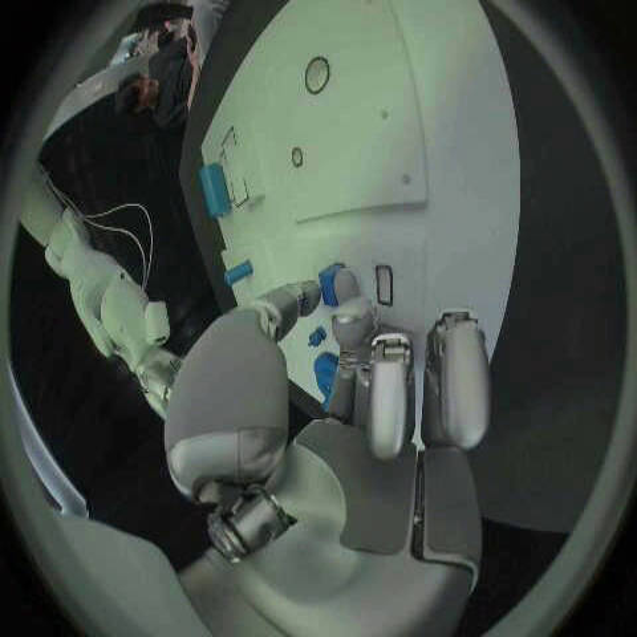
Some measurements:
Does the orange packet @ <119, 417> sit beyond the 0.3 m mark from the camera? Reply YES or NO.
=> orange packet not found
depth from camera for the spot at pixel <268, 254>
[m] Number only.
=> 0.202
Find the depth of the small blue peg @ <331, 278>. [m] Number only.
=> 0.127
i need the depth for the spot at pixel <357, 209>
[m] Number only.
=> 0.107
